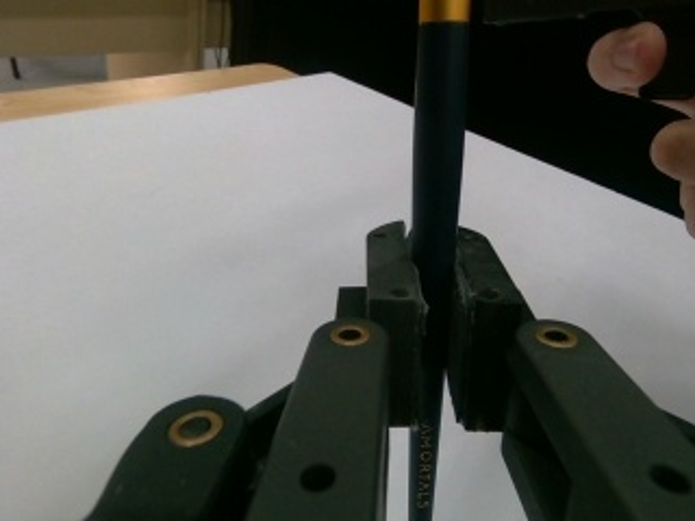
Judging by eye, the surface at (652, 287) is 0.334m from the camera.
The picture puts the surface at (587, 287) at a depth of 0.318m.
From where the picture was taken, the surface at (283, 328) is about 0.234m away.
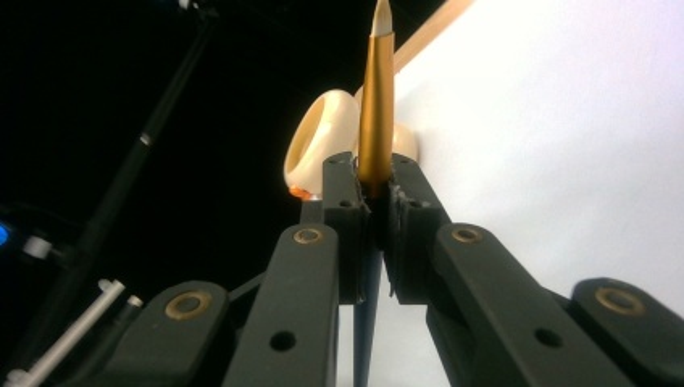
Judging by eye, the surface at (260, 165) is 1.261m from the camera.
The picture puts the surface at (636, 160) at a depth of 0.157m.
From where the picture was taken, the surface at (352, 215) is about 0.083m away.
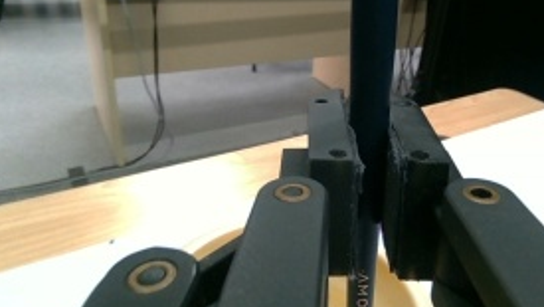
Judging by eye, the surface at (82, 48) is 2.758m from the camera.
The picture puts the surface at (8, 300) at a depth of 0.257m.
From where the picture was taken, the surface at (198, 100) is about 2.160m away.
